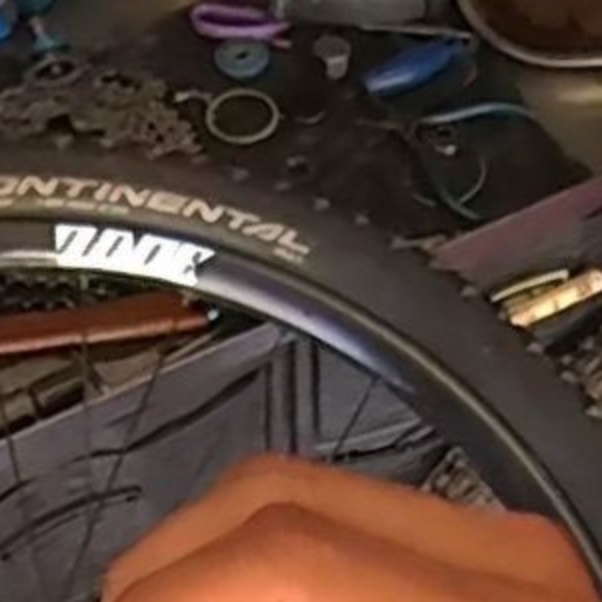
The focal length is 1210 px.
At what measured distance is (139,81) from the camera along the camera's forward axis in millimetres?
835

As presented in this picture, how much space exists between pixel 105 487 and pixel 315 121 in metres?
0.28

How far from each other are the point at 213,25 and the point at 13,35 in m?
0.14

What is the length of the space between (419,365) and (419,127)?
0.20 metres

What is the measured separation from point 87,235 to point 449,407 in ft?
0.71

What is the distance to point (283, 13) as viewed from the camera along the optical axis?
864 millimetres

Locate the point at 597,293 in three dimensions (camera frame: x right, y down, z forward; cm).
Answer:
(21.8, -0.6, 88.4)

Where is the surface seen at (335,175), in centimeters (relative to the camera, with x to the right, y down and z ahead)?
(2.3, -8.2, 79.3)

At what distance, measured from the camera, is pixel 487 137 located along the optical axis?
0.83 metres

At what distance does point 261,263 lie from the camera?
67.0 centimetres

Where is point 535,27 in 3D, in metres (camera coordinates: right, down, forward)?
(0.174, -0.203, 0.894)

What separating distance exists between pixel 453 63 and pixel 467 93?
0.092ft

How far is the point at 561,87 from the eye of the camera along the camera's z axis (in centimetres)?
87.1

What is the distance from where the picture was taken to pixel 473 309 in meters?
0.67

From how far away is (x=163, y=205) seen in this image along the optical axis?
664 millimetres

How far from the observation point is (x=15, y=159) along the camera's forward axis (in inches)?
25.91

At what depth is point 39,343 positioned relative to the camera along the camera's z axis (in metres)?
0.70

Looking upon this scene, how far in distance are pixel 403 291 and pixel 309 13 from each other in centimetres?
29.2
